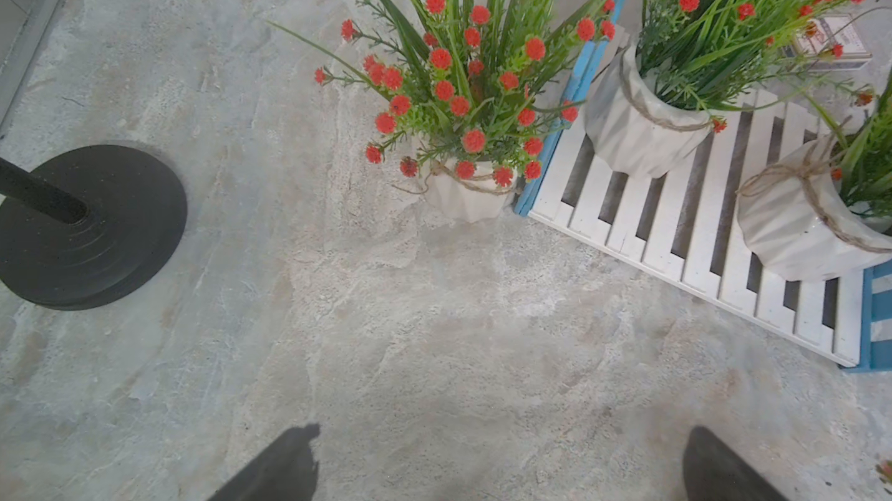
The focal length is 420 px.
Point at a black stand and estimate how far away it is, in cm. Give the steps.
Location: (90, 219)
Edges: (22, 298), (52, 158)
Apparent size = √((52 - 22)² + (298 - 158)²) = 143 px
Actual size ≈ 9.2 cm
Distance from the camera = focal length · actual size / apparent size = 420 · 9.2 / 143 = 27.0 cm
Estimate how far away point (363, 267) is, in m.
0.311
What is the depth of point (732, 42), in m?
0.252
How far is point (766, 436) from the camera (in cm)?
30.2
